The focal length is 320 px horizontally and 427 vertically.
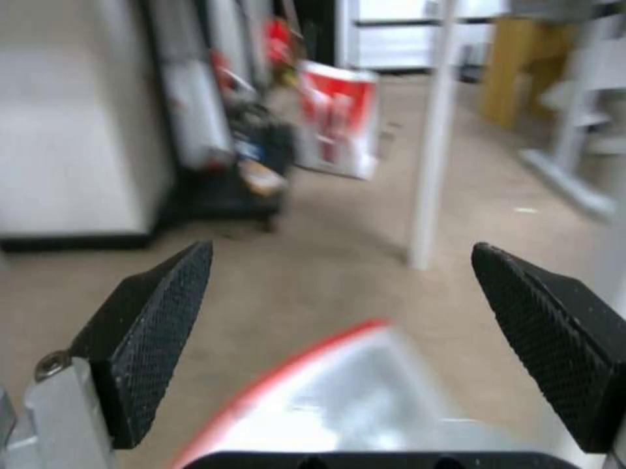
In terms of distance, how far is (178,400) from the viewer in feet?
1.911

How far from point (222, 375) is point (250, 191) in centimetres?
49.6

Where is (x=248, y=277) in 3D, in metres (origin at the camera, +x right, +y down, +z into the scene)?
(-0.171, 0.080, 0.830)

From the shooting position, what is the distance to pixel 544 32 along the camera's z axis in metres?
1.453

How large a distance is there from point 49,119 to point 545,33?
6.324 feet

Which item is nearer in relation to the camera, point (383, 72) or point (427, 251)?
point (427, 251)

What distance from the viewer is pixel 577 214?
3.175 feet

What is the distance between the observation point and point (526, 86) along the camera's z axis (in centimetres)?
157.7

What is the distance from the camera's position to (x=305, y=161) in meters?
1.267

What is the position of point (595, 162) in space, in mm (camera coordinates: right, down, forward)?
(1128, -225, 1250)

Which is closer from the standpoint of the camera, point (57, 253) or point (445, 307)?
point (445, 307)

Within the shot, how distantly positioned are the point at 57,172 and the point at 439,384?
100.1cm

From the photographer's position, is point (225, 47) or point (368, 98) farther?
point (225, 47)

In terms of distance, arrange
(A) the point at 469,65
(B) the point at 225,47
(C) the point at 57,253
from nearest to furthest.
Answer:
(C) the point at 57,253 → (B) the point at 225,47 → (A) the point at 469,65

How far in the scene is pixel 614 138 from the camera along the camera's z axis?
127.6 centimetres

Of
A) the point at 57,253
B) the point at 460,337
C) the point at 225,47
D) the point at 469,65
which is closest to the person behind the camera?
the point at 460,337

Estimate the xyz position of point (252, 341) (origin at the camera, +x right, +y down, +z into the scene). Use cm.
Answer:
(-13.1, 16.8, 67.8)

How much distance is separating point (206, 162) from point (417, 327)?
786mm

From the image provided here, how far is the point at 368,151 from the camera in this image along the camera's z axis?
124.7 cm

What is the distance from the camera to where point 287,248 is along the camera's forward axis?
0.915 m

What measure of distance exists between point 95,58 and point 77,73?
0.172 feet

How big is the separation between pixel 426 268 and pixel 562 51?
4.374ft

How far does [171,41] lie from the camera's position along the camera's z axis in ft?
2.961
